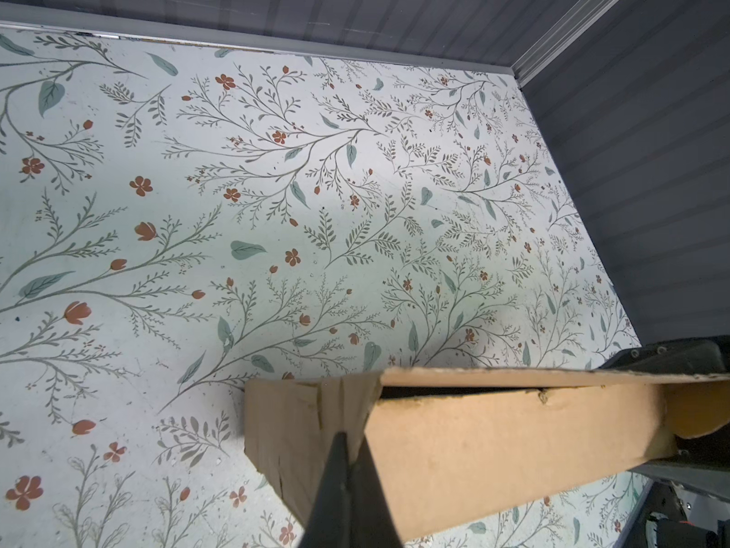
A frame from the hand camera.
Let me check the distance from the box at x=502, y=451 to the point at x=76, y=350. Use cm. 27.7 cm
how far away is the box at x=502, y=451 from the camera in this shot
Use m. 0.144 m
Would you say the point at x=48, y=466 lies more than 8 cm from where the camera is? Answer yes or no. Yes
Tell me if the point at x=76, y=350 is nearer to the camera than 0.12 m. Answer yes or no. No
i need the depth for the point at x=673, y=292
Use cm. 62.0 cm
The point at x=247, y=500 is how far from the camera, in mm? 235 mm
